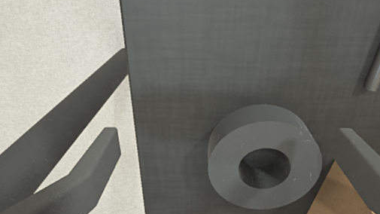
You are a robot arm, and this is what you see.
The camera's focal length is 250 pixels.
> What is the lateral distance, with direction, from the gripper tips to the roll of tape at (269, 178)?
About 3.2 cm right, I think.
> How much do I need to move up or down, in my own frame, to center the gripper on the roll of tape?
Move 4.9 cm down.
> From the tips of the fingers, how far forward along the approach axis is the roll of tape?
About 2.7 cm, forward only.
